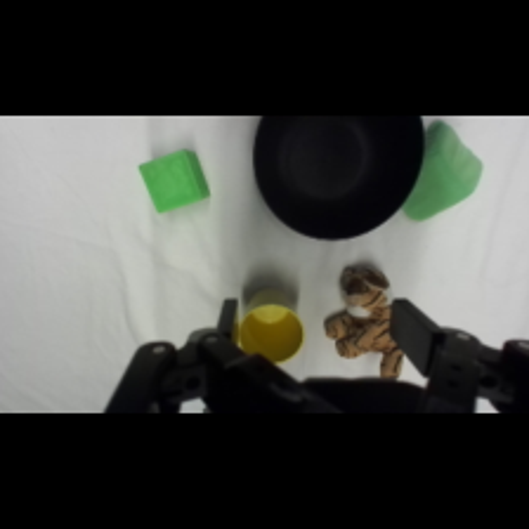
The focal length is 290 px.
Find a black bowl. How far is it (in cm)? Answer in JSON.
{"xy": [338, 171], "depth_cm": 35.4}
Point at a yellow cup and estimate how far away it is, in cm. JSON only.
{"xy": [270, 334], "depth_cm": 39.5}
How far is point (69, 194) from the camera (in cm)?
37.3
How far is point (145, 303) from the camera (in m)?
0.42
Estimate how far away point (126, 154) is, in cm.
35.8
